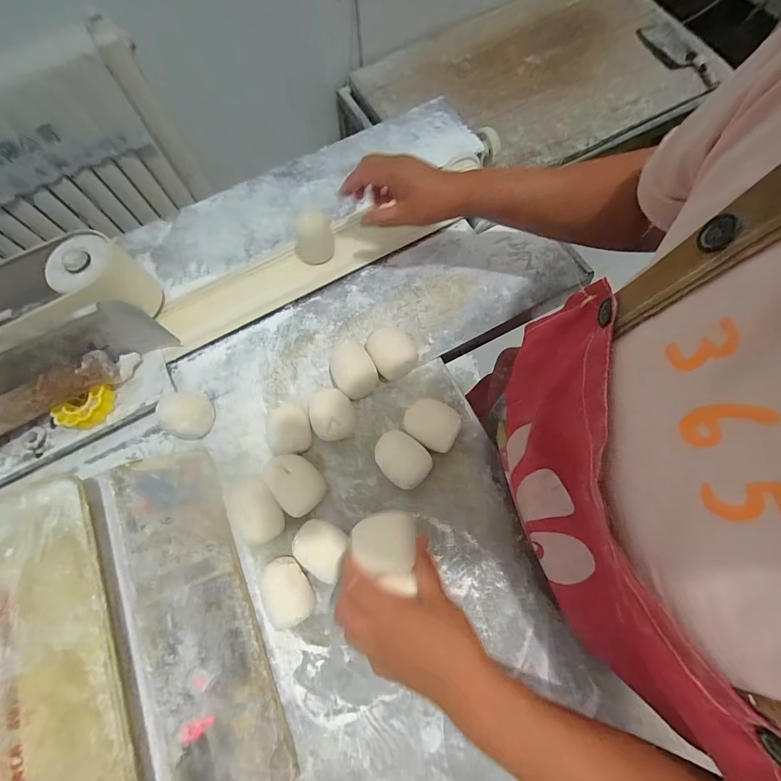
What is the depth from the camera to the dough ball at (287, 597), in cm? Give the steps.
Edges: (272, 560), (299, 623)
Physical span parallel to the image plane: about 6.9 cm
Apparent span = sqrt((299 - 272)^2 + (623 - 560)^2) = 69 px
Focal length: about 370 px
Depth = focal length * physical span / apparent span = 370 * 6.9 / 69 = 37.0 cm
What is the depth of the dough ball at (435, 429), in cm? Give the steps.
Edges: (407, 408), (456, 438)
Physical span parallel to the image plane: about 6.6 cm
Apparent span = sqrt((456 - 407)^2 + (438 - 408)^2) = 57 px
Depth = focal length * physical span / apparent span = 370 * 6.6 / 57 = 42.8 cm
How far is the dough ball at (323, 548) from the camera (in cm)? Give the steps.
Edges: (327, 521), (312, 575)
Physical span parallel to the image plane: about 5.8 cm
Apparent span = sqrt((327 - 312)^2 + (575 - 521)^2) = 56 px
Depth = focal length * physical span / apparent span = 370 * 5.8 / 56 = 38.3 cm
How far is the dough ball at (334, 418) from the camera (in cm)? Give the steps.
Edges: (331, 388), (331, 441)
Physical span parallel to the image plane: about 6.2 cm
Apparent span = 441 - 388 = 53 px
Depth = focal length * physical span / apparent span = 370 * 6.2 / 53 = 43.3 cm
